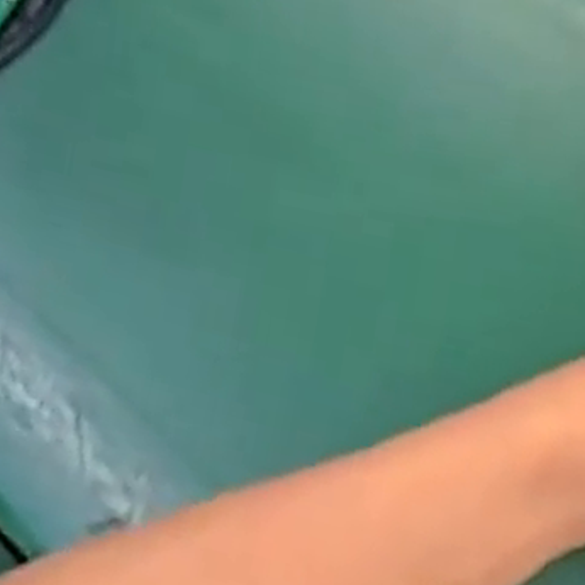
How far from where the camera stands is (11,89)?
0.405 meters

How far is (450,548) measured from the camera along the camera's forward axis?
1.008 ft

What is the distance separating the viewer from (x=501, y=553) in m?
0.312

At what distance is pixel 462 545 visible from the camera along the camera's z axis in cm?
30.8
